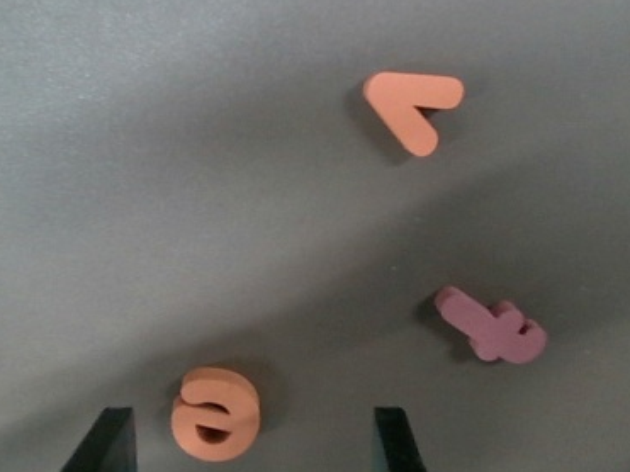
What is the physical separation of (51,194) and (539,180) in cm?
13.8

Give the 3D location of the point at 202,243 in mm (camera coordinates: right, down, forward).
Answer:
(-32, 2, 186)

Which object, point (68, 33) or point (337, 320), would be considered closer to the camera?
point (68, 33)

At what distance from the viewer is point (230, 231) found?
18.6 centimetres

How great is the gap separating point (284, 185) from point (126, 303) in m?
0.056

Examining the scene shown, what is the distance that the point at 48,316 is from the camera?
0.186 metres

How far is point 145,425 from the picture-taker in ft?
0.647

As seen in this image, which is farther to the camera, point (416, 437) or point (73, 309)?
point (416, 437)

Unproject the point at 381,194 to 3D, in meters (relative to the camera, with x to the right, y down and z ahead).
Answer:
(0.019, -0.012, 0.187)

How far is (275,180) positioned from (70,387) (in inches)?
3.35

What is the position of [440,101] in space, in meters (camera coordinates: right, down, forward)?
(0.034, -0.037, 0.177)

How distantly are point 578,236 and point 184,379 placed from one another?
0.404ft

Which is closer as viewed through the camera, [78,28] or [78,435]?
[78,28]

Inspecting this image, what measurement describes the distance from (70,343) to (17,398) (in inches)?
0.90

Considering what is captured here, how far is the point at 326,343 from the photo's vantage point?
197 mm

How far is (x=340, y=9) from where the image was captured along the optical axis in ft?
0.571

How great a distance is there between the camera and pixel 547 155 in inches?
7.47

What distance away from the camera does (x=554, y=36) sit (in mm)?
182

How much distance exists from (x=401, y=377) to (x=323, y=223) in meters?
0.054

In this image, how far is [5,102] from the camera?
0.171m

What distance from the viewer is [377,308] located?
0.642ft
